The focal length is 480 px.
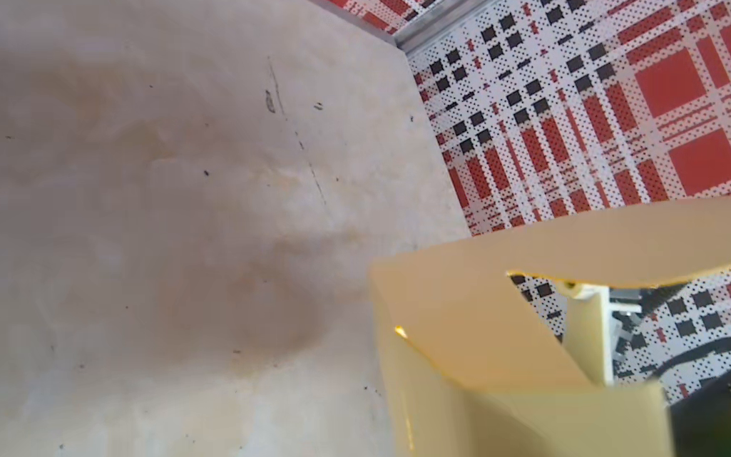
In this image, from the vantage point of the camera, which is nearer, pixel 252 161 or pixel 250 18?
pixel 252 161

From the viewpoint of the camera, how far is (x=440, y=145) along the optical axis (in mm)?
831

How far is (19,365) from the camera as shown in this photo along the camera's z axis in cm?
23.5

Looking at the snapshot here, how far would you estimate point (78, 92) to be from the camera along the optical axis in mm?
305

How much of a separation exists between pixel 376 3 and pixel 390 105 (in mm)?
168

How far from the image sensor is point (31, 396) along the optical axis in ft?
0.77

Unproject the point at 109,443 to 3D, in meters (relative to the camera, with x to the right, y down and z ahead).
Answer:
(-0.125, 0.099, 0.252)

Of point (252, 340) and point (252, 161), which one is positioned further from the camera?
point (252, 161)

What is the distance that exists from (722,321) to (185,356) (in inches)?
27.23

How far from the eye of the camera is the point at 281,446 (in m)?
0.33

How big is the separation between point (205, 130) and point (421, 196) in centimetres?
33.5

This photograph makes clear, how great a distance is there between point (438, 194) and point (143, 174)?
0.45 metres

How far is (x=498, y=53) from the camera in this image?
0.77m

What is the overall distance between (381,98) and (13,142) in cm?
44.9

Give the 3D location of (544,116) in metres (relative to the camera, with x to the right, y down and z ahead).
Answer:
(0.284, -0.165, 0.736)

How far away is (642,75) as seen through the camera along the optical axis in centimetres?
66.0

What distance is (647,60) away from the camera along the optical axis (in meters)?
0.65

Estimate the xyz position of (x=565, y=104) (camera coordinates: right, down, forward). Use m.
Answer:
(0.311, -0.179, 0.718)

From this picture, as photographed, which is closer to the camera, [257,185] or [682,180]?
[257,185]

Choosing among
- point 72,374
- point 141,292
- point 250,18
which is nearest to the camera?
point 72,374

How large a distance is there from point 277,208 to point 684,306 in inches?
23.47

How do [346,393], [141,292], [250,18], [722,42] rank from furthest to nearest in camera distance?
[722,42] > [250,18] > [346,393] > [141,292]

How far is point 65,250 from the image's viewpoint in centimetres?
26.8
